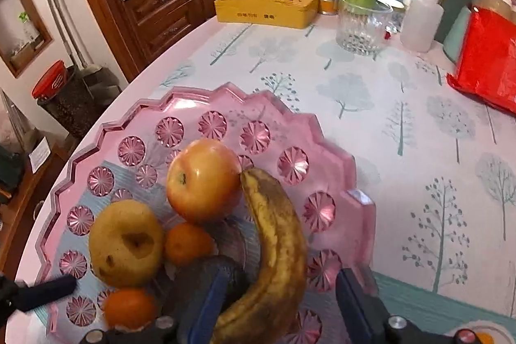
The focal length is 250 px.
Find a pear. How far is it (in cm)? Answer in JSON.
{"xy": [125, 242], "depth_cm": 15.7}
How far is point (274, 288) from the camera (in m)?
0.138
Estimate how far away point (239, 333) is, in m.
0.120
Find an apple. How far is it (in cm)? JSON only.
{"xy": [203, 178], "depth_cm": 16.4}
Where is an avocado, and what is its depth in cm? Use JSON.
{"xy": [234, 272], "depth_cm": 15.7}
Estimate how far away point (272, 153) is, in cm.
20.2
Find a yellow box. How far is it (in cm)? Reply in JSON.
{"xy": [267, 6], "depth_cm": 33.3}
